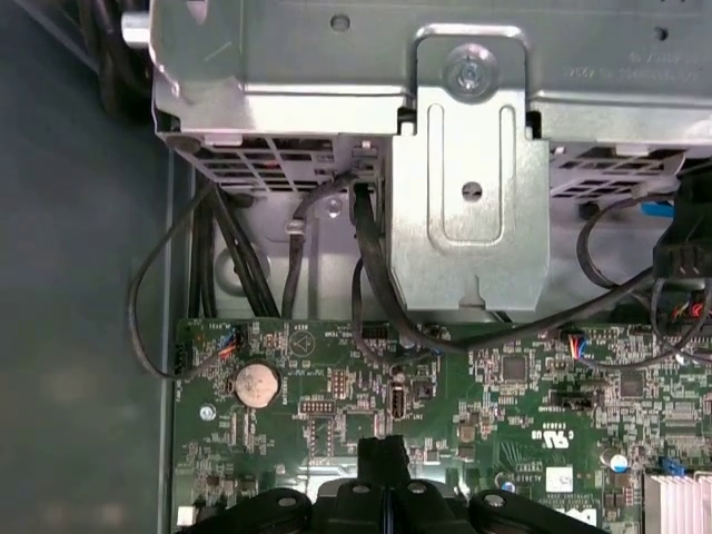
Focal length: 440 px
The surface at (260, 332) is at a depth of 0.213 m.
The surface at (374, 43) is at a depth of 0.135 m.
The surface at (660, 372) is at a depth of 0.215 m.
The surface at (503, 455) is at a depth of 0.212 m.
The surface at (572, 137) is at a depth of 0.137 m.
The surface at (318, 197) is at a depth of 0.211 m.
